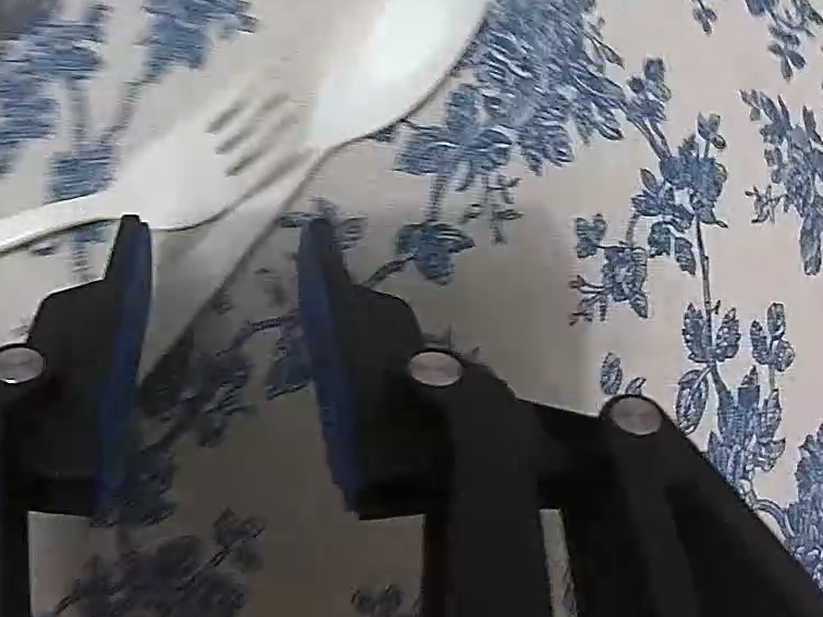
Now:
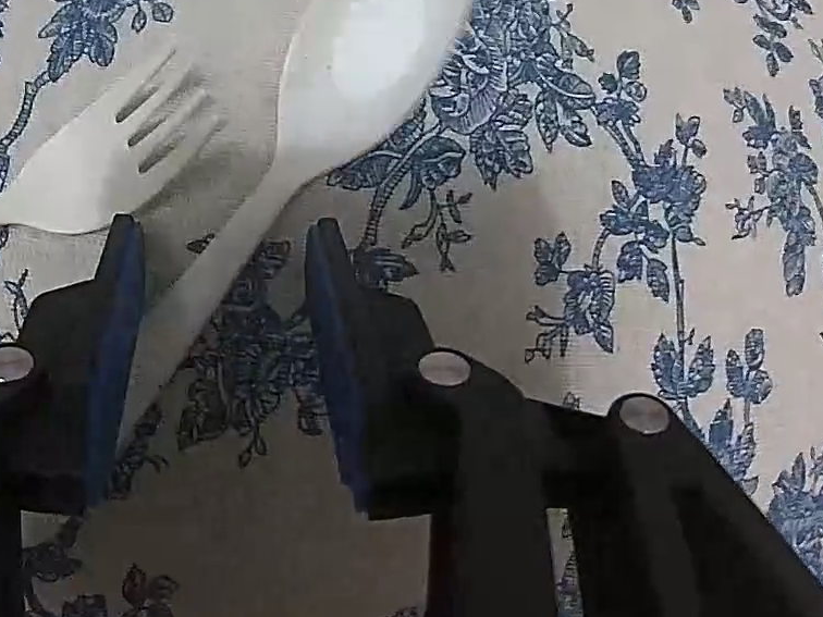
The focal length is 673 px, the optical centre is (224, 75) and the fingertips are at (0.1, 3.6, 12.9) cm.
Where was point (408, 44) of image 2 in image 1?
[429, 38]
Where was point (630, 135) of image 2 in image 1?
[657, 130]
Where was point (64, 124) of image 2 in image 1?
[164, 119]
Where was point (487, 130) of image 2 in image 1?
[531, 124]
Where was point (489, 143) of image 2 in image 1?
[533, 136]
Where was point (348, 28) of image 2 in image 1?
[379, 25]
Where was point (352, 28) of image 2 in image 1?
[382, 25]
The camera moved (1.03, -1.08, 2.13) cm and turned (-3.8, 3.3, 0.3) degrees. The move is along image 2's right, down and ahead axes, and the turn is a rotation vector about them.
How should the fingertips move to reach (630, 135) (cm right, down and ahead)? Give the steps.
Same point in image 1: (657, 130)
Lens distortion: large, but it mostly cancels out here
Corrected for the turn = (657, 130) rotated by (3.8, -3.3, -0.3) degrees = (603, 82)
Disparity in y = 82 − 135 = -53 px
Pixels from centre = 82 − 75 = 7 px
Depth = (focal length × move down − pixels from centre × move ahead) ÷ disparity = (673 × (-1.08) − 7 × 2.13) ÷ (-53) = (-726.84 − 14.91) ÷ (-53) = -741.75 ÷ (-53) = 14.0 cm
Right of the camera ≈ 9.8 cm
Down from the camera ≈ 1.4 cm
From the fingertips = (right, down, depth) − fingertips = (9.8, 1.4, 14.0) − (0.1, 3.6, 12.9) = (9.7, -2.2, 1.1) cm
Between the fingers? no
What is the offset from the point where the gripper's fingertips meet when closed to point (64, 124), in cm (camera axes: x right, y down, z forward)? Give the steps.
Same point in image 1: (164, 119)
Lens distortion: small
Corrected for the turn = (164, 119) rotated by (3.8, -3.3, -0.3) degrees = (125, 75)
Disparity in x = 125 − 64 = 61 px
Pixels from centre = 125 − 224 = -99 px
Depth = (focal length × move right − pixels from centre × move ahead) ÷ disparity = (673 × 1.03 − (-99) × 2.13) ÷ 61 = (693.19 − (-210.87)) ÷ 61 = 904.06 ÷ 61 = 14.8 cm
Right of the camera = (x − centre x) × depth ÷ focal length = (64 − 224) × 14.8 ÷ 673 = -3.5 cm
Down from the camera = (y − centre y) × depth ÷ focal length = (124 − 75) × 14.8 ÷ 673 = 1.1 cm
From the fingertips = (right, down, depth) − fingertips = (-3.5, 1.1, 14.8) − (0.1, 3.6, 12.9) = (-3.6, -2.5, 1.9) cm
Between the fingers? no
